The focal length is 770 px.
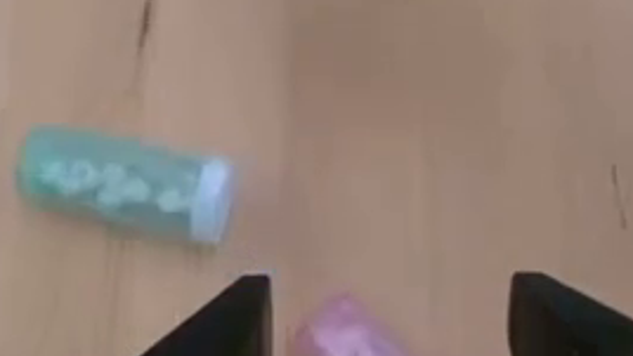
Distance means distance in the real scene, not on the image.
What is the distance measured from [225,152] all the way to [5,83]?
72mm

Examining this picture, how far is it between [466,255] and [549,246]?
28 millimetres

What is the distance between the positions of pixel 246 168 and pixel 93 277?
56 mm

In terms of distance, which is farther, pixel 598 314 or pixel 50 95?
pixel 50 95

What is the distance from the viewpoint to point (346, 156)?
24.5 centimetres

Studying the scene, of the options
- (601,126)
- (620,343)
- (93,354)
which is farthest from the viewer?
(601,126)

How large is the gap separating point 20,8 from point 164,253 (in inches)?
4.00

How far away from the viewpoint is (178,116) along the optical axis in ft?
0.81

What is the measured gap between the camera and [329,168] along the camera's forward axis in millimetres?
243

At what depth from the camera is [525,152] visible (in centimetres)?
25.2

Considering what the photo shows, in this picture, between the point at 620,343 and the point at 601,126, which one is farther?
the point at 601,126

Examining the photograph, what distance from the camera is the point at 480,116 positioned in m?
0.26

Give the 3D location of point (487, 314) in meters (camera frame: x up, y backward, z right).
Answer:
(-0.042, -0.233, 0.052)

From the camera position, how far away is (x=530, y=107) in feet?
0.84

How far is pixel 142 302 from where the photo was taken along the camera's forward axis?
0.22 meters

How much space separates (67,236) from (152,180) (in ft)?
0.10

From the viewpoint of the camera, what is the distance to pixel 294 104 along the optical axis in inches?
9.88

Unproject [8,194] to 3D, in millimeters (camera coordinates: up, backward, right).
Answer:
(-5, -229, -92)

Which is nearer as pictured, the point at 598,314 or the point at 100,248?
the point at 598,314

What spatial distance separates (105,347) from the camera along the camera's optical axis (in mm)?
218

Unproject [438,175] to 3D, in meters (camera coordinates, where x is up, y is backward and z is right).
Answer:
(0.001, -0.246, 0.039)

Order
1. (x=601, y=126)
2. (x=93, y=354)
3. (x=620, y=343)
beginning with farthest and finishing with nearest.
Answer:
1. (x=601, y=126)
2. (x=93, y=354)
3. (x=620, y=343)

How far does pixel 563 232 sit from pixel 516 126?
1.51 inches
